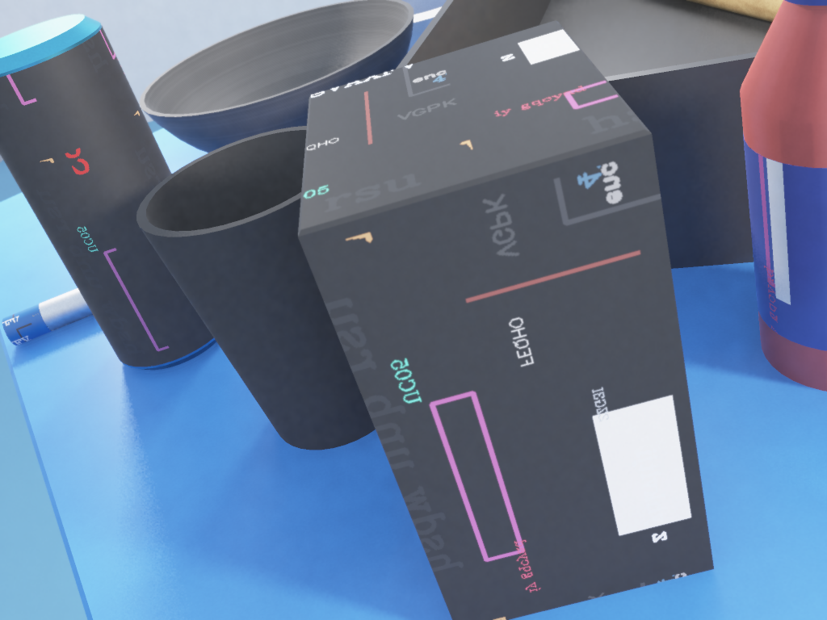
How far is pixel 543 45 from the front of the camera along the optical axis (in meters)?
0.203

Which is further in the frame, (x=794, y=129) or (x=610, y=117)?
(x=794, y=129)

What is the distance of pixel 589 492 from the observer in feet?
0.648

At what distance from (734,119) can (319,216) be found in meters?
0.178

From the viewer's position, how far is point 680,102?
28.6cm

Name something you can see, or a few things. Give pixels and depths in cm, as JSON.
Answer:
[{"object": "battery", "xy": [45, 317], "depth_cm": 41.4}, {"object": "can", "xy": [94, 184], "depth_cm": 31.7}]

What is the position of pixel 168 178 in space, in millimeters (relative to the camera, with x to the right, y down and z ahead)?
(-78, -42, 282)

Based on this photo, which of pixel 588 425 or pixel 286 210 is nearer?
pixel 588 425

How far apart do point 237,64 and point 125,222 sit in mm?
297

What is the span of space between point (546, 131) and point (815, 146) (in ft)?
0.284

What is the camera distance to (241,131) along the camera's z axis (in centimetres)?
47.1

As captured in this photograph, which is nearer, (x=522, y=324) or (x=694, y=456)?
(x=522, y=324)

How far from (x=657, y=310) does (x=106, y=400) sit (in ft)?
0.839

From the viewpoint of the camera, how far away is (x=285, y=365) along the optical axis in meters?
0.269

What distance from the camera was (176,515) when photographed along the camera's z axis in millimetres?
287

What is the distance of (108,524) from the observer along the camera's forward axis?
293 millimetres

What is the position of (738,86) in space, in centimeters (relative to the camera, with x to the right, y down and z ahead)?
(10.2, -7.0, 27.8)

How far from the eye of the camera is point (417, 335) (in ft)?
0.563
